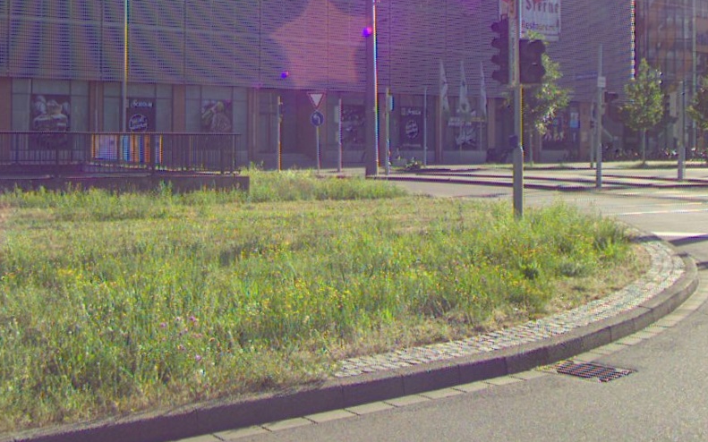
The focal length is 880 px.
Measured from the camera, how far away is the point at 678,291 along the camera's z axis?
9.49 metres

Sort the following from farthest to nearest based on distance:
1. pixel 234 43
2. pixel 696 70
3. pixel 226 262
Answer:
pixel 696 70 > pixel 234 43 > pixel 226 262

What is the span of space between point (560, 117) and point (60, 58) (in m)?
42.9

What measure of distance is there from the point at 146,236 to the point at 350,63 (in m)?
49.8

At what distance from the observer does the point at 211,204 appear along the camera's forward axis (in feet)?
55.7

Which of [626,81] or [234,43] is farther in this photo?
[626,81]

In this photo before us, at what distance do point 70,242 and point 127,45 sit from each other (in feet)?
133

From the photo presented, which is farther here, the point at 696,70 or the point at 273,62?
the point at 696,70

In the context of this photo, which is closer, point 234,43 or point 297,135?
point 234,43

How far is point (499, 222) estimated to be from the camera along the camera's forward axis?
1235cm

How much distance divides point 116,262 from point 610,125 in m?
74.6

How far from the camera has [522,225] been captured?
13071mm

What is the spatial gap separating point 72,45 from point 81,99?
298 centimetres

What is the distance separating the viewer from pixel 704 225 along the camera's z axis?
1574 cm

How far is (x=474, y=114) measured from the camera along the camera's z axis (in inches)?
2529

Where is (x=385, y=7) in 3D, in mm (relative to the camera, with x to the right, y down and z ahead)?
(2114, -13968, 60394)

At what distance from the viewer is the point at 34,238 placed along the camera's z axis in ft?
35.0

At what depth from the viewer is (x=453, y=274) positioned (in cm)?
835

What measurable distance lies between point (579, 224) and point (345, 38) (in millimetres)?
46695

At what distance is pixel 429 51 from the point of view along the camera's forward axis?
63966 millimetres

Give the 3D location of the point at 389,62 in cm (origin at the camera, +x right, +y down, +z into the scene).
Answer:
(233, -1043, 6092)

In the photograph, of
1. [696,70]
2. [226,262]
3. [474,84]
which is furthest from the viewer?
[696,70]

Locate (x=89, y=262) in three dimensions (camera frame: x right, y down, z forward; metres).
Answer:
(-2.64, 0.42, 8.62)
